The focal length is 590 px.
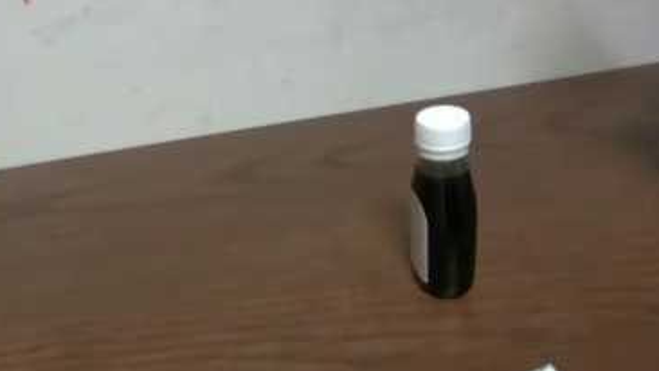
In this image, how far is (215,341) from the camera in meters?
0.349

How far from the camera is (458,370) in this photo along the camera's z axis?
316mm

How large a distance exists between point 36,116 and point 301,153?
0.908 ft

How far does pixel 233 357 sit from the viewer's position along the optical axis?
0.337 meters

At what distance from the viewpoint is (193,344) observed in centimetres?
34.8

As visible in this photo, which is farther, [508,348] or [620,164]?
[620,164]

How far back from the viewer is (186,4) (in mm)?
544

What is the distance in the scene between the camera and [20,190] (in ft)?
1.807

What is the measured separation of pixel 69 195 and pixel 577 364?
43.9 cm

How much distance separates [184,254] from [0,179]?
0.921 ft

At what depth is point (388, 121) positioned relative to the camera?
593 millimetres

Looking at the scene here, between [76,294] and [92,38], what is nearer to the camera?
[76,294]

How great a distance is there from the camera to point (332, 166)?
52.6cm

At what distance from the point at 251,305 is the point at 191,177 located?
19.8cm

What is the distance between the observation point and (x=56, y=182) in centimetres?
55.5

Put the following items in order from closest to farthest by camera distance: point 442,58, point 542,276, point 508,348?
point 508,348, point 542,276, point 442,58

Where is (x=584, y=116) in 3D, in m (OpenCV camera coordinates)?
(0.229, -0.062, 0.559)

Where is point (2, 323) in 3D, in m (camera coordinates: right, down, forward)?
(-0.227, 0.095, 0.380)

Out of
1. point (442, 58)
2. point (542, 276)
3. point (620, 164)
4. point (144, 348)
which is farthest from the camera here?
point (442, 58)

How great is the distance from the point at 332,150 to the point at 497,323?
0.841 feet

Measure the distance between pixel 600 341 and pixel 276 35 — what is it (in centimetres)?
38.9

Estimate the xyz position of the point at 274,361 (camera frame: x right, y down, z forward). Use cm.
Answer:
(-3.2, 10.1, 33.2)

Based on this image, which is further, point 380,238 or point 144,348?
point 380,238
